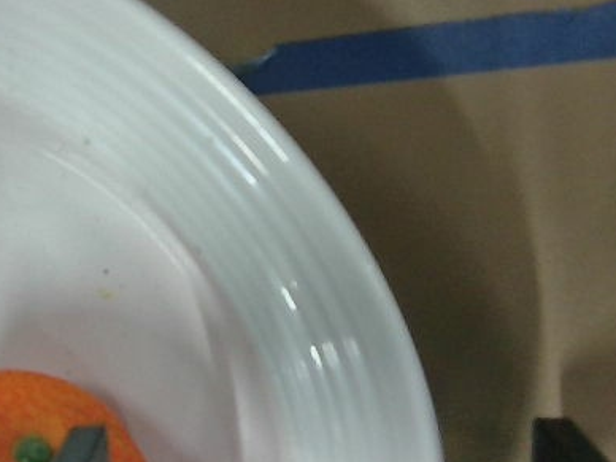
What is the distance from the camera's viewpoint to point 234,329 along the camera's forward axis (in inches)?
5.73

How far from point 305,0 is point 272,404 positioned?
8.0 centimetres

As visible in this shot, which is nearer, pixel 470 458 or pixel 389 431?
pixel 389 431

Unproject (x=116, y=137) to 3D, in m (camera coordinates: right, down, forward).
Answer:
(-0.035, -0.017, 0.131)

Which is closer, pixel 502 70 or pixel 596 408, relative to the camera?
pixel 502 70

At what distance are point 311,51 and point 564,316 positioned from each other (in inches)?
2.82

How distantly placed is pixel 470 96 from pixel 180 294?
0.234 ft

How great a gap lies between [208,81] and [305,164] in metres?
0.02

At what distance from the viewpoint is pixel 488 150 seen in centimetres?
14.0

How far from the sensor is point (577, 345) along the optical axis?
0.15 meters

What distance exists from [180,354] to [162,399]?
0.61 inches

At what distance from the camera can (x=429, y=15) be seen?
13.3cm

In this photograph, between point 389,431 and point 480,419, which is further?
point 480,419

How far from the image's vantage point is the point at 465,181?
14.3cm

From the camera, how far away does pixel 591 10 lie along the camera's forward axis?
0.13 meters

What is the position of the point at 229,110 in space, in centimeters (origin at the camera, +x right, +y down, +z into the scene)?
(-1.3, -2.0, 12.0)

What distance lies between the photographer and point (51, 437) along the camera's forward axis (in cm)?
15.9

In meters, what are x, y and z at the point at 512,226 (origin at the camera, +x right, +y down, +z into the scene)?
(0.039, -0.001, 0.144)

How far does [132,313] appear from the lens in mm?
167

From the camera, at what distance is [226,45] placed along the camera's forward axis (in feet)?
0.48

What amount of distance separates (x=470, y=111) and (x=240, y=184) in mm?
46
